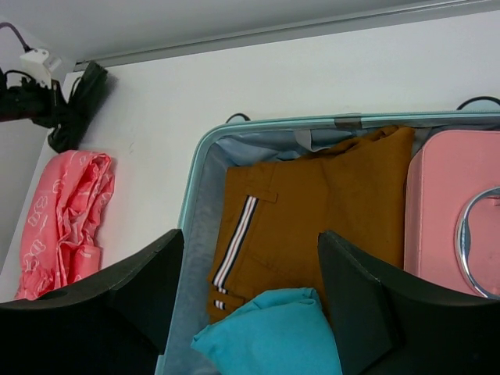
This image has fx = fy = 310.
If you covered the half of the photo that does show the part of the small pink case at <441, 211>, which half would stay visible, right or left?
left
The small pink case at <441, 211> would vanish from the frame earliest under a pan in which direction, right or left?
left
